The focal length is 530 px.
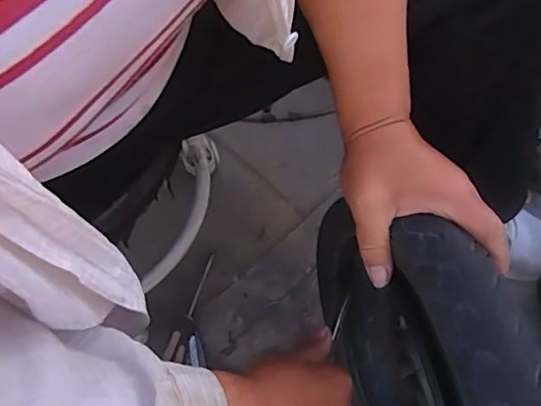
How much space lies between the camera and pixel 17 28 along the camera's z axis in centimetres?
18.3

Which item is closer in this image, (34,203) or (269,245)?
(34,203)

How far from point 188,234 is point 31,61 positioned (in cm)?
44.9

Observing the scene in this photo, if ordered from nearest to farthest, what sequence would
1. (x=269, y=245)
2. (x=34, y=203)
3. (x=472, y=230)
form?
(x=34, y=203)
(x=472, y=230)
(x=269, y=245)

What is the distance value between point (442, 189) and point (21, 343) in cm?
25.1

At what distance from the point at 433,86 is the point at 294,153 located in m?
0.350

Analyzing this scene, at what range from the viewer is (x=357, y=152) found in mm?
351

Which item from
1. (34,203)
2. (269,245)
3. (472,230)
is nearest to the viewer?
(34,203)

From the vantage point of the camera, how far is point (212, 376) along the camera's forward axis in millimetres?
311

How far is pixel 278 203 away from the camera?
0.747 m

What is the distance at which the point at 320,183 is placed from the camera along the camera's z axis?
30.10 inches

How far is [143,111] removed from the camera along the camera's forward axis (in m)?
0.338

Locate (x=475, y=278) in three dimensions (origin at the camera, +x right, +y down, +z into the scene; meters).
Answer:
(0.119, 0.044, 0.294)

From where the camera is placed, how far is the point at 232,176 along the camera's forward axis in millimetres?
761

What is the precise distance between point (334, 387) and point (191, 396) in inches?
4.67

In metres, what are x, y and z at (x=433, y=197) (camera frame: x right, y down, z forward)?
(0.105, -0.003, 0.330)

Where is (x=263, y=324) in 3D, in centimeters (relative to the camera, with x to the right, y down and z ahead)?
(-0.7, 15.3, 64.8)

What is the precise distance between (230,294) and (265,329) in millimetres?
66

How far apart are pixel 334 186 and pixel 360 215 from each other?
41.4 cm

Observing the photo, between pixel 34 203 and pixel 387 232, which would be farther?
pixel 387 232

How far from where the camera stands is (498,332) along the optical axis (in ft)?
0.893

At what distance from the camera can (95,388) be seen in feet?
0.833
